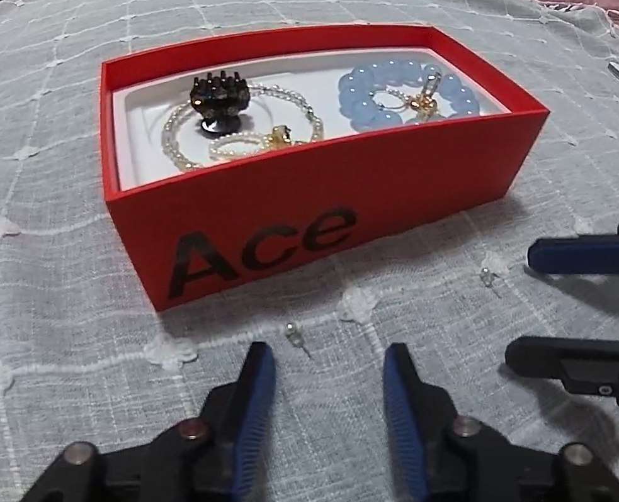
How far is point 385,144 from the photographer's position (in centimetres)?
11.6

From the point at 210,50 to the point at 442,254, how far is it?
5.36 inches

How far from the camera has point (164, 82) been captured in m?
0.147

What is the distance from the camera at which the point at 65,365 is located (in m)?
0.112

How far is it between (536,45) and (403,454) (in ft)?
1.668

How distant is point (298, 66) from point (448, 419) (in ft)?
0.524

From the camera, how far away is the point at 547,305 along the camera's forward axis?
0.145 meters

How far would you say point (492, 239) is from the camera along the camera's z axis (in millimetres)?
166

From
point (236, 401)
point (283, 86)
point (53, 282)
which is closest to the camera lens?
point (236, 401)

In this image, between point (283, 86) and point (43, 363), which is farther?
point (283, 86)

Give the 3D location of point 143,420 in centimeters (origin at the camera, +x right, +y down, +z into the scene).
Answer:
(-5.3, 5.3, 10.6)

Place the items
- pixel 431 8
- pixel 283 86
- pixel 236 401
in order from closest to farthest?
pixel 236 401
pixel 283 86
pixel 431 8

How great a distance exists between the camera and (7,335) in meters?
0.112

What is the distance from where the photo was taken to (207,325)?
5.08 inches

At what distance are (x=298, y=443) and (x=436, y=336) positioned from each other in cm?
6.3

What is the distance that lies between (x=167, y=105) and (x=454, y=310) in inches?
5.65

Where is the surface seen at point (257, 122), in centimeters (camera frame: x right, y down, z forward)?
(-2.1, -5.1, 14.8)

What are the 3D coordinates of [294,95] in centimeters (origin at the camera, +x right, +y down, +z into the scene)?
(-0.7, -6.6, 15.6)

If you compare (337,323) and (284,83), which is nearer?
(337,323)

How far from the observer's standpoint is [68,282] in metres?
0.132

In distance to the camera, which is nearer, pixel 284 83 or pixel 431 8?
pixel 284 83

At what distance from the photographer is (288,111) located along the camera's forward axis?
0.500 feet

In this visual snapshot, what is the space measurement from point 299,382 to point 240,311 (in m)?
0.033
